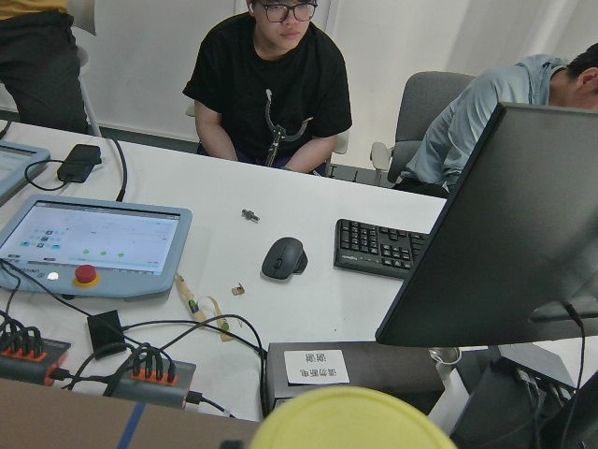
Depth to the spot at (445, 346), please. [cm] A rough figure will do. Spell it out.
fifty-three centimetres

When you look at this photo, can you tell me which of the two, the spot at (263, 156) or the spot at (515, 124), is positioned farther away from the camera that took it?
the spot at (263, 156)

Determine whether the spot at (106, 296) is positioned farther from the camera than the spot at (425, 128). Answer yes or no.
no

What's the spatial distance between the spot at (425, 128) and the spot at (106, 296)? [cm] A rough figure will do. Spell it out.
one hundred twenty-five centimetres

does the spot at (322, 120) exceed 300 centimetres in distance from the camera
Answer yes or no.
no

